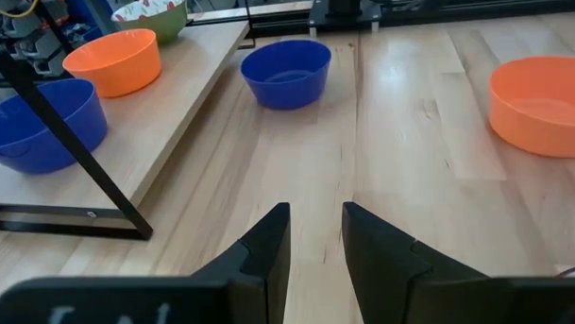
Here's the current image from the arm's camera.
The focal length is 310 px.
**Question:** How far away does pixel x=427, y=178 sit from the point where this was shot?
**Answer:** 285mm

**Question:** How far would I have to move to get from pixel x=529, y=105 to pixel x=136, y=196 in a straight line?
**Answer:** 413mm

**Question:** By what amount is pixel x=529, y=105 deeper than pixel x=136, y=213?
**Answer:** 67mm

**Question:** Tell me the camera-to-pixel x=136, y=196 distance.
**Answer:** 268mm

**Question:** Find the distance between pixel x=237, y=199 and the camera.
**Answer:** 301mm

